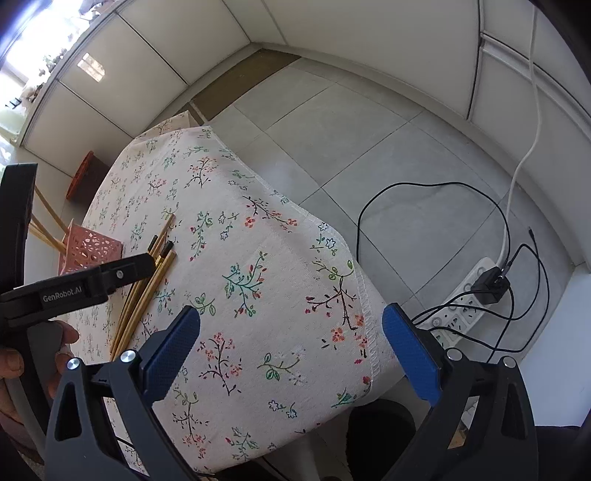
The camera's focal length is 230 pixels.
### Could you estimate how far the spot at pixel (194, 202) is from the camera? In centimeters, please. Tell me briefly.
The depth of the spot at pixel (194, 202) is 24.6 centimeters.

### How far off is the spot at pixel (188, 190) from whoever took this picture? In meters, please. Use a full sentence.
Seen from the camera, the spot at pixel (188, 190) lies at a depth of 0.259 meters.

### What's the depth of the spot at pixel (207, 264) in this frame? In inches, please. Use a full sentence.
The camera is separated from the spot at pixel (207, 264) by 8.3 inches.

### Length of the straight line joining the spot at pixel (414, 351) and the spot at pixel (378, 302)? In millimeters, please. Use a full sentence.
The 3D distance between the spot at pixel (414, 351) and the spot at pixel (378, 302) comes to 77 millimeters.

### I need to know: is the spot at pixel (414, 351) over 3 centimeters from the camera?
yes

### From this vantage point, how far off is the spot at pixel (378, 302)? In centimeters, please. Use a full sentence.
Looking through the camera, the spot at pixel (378, 302) is about 14.9 centimeters away.

